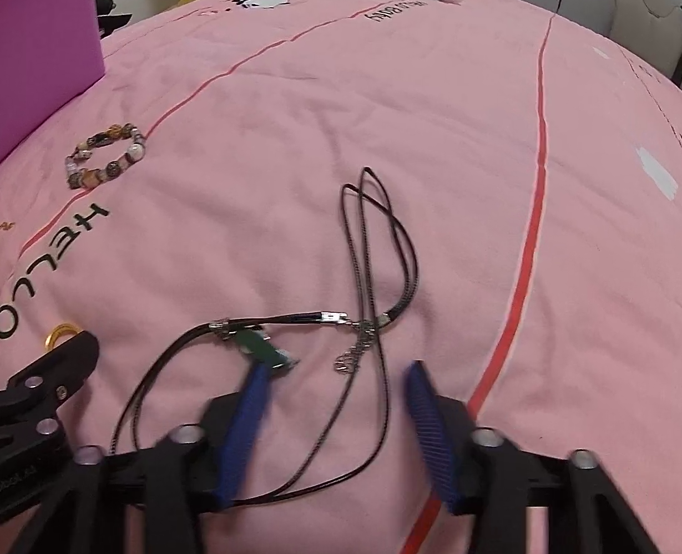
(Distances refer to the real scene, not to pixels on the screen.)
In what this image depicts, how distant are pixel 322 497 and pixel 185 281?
0.10 meters

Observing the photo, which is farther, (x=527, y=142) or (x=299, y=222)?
(x=527, y=142)

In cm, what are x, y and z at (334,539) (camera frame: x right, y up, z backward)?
(-0.2, -8.0, -8.1)

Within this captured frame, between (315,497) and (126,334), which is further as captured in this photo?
(126,334)

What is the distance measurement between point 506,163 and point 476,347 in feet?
0.41

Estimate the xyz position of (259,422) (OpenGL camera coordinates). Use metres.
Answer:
(-0.025, -0.044, -0.096)

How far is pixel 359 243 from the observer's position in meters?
0.14

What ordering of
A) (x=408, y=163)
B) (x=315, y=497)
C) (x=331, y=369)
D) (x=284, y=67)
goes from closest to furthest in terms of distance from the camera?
(x=315, y=497) → (x=331, y=369) → (x=408, y=163) → (x=284, y=67)

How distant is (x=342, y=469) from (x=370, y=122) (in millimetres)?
185

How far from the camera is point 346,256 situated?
0.454ft

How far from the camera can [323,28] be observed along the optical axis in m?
0.31

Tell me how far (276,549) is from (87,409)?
3.43 inches

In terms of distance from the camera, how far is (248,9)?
36.7 centimetres

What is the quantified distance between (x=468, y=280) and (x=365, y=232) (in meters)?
0.05

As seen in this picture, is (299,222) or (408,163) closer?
(299,222)

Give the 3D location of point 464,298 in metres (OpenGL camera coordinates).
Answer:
(0.049, -0.008, -0.129)

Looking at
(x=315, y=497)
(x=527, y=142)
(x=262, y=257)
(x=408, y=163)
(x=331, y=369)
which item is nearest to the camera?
(x=315, y=497)

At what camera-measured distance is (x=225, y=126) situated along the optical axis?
19.2 centimetres

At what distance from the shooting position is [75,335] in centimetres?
11.5

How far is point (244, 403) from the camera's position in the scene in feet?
0.29

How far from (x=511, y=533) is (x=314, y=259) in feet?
0.38

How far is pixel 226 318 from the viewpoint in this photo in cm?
12.2

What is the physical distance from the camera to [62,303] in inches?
4.80
